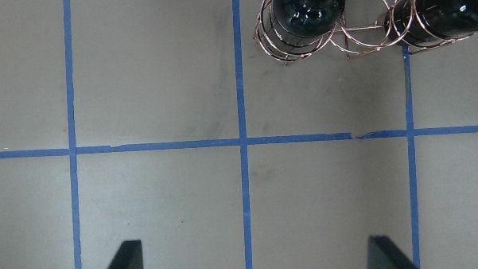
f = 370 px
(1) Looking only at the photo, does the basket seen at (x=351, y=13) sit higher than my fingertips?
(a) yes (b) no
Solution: a
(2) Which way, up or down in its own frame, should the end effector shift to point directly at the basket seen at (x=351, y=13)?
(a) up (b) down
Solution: a
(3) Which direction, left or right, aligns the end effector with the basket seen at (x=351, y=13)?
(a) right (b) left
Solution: a
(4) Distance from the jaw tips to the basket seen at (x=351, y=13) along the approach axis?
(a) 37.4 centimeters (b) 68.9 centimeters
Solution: a
